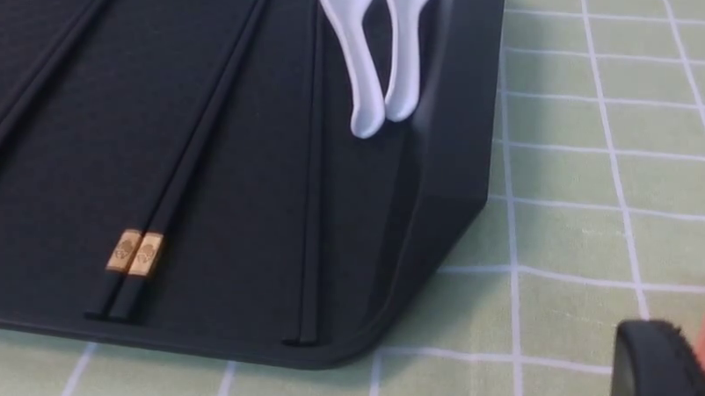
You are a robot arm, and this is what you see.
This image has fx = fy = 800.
Query: Looking at this photo, what's the depth of the surface at 493,269? Write numbers in words.
Result: Thirty centimetres.
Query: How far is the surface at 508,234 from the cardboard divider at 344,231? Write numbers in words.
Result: Not in this picture.
Query: Is the surface at 573,100 more than 90 centimetres from where the picture was taken?
Result: No.
